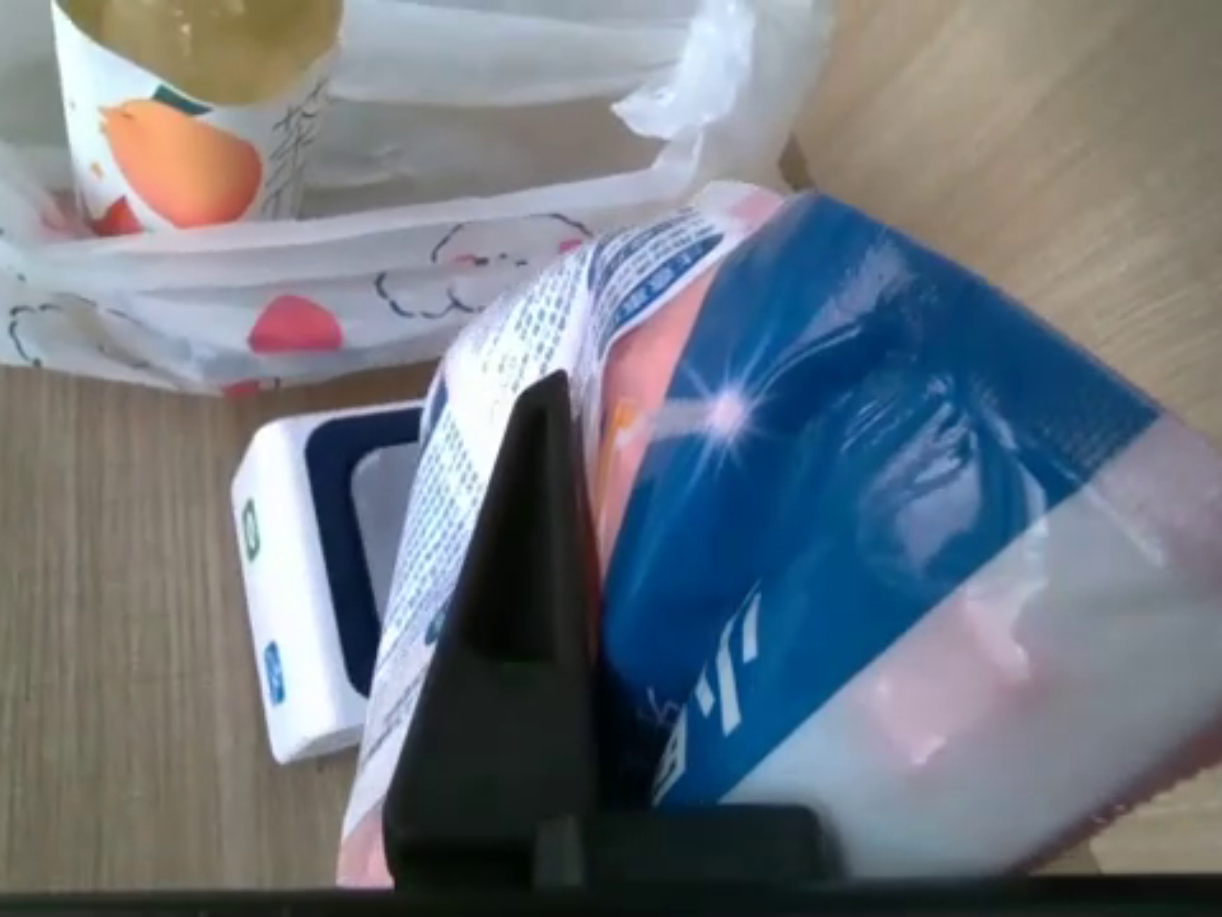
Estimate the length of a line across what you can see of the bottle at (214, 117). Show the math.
Physical span ~ 6.9 cm
Endpoints: (67, 117), (319, 117)
Span in the image = 319 - 67 = 252 px
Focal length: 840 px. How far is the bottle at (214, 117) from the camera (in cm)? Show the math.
Depth = focal length * physical span / span in the image = 840 * 6.9 / 252 = 23.0 cm
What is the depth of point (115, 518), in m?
0.259
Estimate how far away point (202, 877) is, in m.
0.231
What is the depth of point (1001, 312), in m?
0.064
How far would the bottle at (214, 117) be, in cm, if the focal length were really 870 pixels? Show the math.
Depth = focal length * physical span / span in the image = 870 * 6.9 / 252 = 23.8 cm
